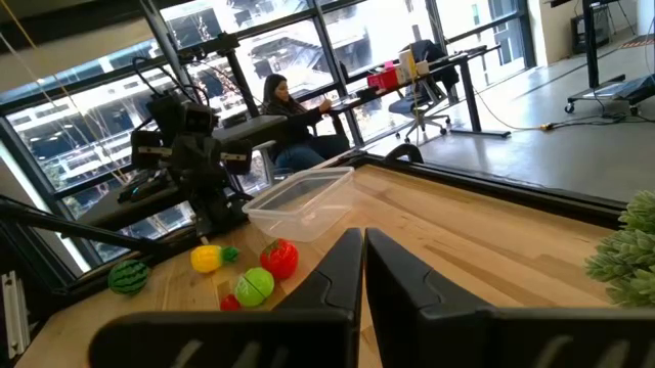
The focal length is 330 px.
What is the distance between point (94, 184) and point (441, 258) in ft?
11.15

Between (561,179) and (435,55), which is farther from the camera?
(435,55)

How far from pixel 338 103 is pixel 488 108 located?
2.09 meters

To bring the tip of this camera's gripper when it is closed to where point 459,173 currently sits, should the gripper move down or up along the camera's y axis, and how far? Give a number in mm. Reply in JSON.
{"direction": "up", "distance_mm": 39}

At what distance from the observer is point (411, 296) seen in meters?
0.06

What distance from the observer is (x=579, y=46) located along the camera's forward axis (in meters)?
4.18

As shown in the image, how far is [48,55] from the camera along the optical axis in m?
2.65

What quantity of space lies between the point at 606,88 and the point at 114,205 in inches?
142.73

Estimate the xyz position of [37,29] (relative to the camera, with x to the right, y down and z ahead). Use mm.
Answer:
(-2330, -1228, 2587)

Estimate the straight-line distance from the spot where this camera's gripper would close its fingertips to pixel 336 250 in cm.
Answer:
2.4

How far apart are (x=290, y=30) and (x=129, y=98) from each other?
1633mm

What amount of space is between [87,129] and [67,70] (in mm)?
494

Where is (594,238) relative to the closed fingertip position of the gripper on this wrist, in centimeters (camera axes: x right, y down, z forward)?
(26.0, 3.7, 23.1)

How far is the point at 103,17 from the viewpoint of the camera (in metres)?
2.71

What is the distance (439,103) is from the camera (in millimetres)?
3407

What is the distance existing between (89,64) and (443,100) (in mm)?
3277

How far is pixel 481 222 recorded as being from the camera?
1.429 feet

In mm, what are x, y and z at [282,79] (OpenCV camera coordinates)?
(-355, -751, 2348)

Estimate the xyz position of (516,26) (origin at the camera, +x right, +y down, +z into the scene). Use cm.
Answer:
(228.2, -198.3, 409.1)

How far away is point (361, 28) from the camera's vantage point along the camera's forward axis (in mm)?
3511

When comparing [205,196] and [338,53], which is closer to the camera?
[205,196]

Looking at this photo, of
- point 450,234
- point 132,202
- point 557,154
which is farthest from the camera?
point 557,154

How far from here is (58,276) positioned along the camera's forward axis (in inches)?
26.06

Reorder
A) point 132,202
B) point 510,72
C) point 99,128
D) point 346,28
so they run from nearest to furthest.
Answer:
1. point 132,202
2. point 99,128
3. point 346,28
4. point 510,72

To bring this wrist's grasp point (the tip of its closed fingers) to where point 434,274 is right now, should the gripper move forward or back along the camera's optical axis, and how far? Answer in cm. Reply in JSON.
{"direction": "back", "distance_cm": 3.7}

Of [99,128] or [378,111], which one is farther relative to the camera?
[378,111]

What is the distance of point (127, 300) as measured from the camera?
1.874 feet
